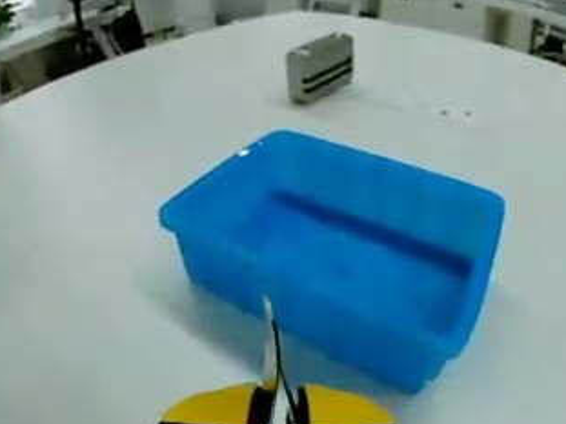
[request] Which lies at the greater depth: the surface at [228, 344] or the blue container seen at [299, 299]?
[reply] The surface at [228, 344] is more distant.
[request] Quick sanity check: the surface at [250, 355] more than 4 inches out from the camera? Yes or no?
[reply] Yes
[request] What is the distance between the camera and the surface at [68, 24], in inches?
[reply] Estimated at 63.5 inches.
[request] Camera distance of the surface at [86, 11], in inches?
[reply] 71.2 inches.
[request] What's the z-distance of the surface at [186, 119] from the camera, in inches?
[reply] Looks like 16.9 inches.
